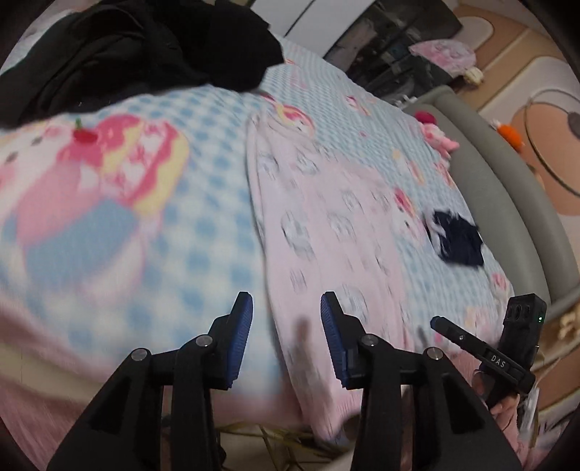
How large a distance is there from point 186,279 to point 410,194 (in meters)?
0.622

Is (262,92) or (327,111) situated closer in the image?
(262,92)

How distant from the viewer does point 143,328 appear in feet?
0.313

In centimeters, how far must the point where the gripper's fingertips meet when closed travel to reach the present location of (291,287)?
3.8

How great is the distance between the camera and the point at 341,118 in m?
0.535

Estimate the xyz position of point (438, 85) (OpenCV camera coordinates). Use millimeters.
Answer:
(1565, -1583, 1445)

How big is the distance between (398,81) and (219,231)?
234.9 cm

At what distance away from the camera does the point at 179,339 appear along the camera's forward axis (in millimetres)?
109

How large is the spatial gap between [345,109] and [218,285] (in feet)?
2.325

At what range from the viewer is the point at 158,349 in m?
0.097

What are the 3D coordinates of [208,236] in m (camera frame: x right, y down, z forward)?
(-0.055, -0.003, 0.156)

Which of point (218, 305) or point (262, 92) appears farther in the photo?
point (262, 92)

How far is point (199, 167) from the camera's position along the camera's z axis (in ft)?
0.594

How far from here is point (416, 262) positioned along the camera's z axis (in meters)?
0.342

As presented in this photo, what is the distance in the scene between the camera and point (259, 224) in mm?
188

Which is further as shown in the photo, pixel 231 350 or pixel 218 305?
pixel 218 305

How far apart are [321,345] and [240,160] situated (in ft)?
0.622

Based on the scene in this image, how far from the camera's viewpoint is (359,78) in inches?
62.00

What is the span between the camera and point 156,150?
0.159 metres

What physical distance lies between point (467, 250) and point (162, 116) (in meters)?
0.676

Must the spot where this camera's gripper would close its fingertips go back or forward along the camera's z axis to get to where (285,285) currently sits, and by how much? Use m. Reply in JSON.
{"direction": "forward", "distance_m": 0.036}

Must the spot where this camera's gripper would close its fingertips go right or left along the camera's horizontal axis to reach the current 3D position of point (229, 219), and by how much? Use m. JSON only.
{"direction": "left", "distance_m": 0.044}

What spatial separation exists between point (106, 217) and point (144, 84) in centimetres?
21.8

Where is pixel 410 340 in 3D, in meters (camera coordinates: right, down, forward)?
(0.157, 0.125, 0.226)

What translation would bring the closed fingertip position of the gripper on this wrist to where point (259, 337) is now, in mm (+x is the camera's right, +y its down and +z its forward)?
(-16, 29, 8)

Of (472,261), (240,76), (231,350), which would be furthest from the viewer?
(472,261)

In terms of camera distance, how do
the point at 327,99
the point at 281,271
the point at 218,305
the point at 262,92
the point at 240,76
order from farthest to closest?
the point at 327,99 > the point at 262,92 > the point at 240,76 > the point at 281,271 > the point at 218,305
